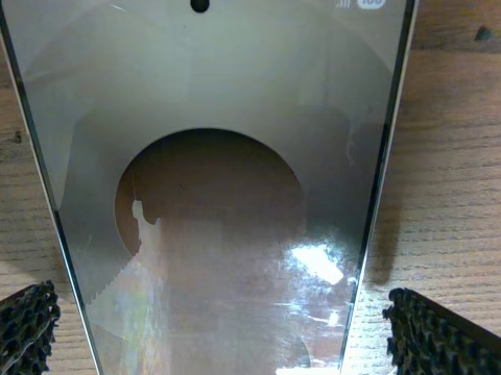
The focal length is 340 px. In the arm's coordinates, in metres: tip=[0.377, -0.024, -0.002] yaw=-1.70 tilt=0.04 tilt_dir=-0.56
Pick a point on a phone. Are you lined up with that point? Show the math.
Phone: at (210, 104)
Where the gripper would land: (226, 298)
Gap right in the image ≈ -0.004 m
Gap up in the image ≈ 0.056 m
Image right, in the arm's axes = (cos(yaw), sin(yaw)) = (cos(-1.70), sin(-1.70)) = (-0.129, -0.992)
Image up, in the arm's axes = (-sin(yaw), cos(yaw)) = (0.992, -0.129)
Move = gap right * image right + gap up * image up = -0.004 * (-0.129, -0.992) + 0.056 * (0.992, -0.129) = (0.056, -0.003) m
Target = tip + move = (0.377, -0.024) + (0.056, -0.003) = (0.433, -0.027) m
Distance to move = sqrt(0.056^2 + (-0.003)^2) = 0.056 m
Lined up (within 0.02 m)? 0.056 >= 0.02, so no
